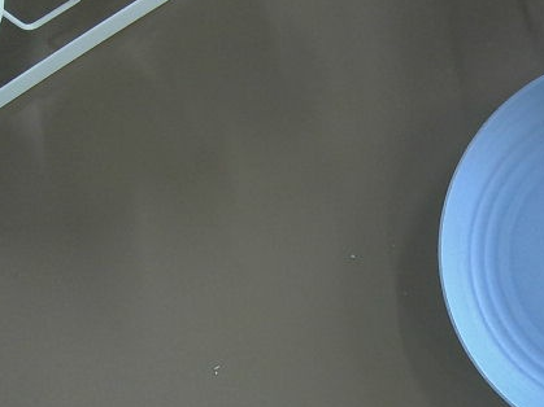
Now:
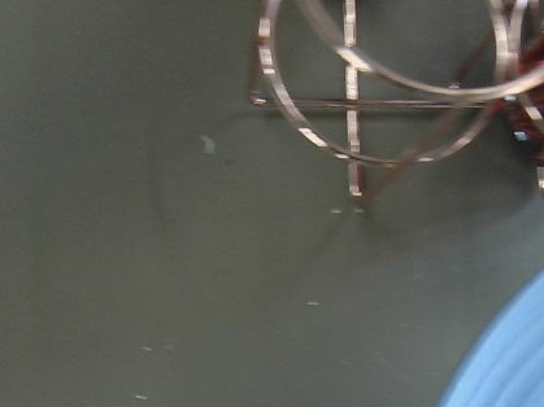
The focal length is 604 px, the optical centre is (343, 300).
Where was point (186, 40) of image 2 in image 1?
out of view
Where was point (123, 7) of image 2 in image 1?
out of view
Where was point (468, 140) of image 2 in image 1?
out of view
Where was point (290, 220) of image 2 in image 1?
out of view
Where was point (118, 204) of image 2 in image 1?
[501, 23]
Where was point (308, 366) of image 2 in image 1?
out of view
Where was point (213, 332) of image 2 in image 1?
out of view
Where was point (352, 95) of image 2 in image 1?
out of view
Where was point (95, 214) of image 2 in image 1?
[487, 32]
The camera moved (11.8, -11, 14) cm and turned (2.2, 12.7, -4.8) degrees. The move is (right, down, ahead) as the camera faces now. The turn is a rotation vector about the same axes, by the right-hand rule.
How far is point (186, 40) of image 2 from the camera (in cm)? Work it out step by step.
Match in image 1: out of view, so can't triangulate
Estimated depth ≈ 25.8 cm
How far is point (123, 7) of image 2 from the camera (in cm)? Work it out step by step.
Match in image 1: out of view, so can't triangulate
Estimated depth ≈ 25.4 cm
